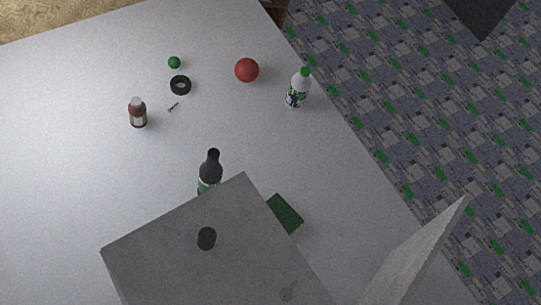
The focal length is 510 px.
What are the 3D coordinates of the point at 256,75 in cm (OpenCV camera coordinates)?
(-4.5, -23.6, 157.0)

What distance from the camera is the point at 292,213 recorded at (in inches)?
54.93

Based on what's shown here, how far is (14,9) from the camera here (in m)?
1.440

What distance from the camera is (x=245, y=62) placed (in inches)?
61.21

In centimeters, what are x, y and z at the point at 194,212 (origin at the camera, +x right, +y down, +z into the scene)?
(-14.0, 11.0, 93.2)

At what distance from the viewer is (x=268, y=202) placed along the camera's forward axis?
55.03 inches

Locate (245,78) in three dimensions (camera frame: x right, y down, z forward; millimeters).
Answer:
(-77, -225, 1560)

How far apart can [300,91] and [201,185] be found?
41.4 centimetres

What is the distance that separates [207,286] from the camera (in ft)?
2.865

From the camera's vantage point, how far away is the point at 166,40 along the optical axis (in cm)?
163.1

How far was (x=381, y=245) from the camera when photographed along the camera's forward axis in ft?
4.675

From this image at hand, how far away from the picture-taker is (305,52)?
8.639 ft

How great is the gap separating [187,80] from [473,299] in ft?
3.373

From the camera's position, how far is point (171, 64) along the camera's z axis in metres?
1.554
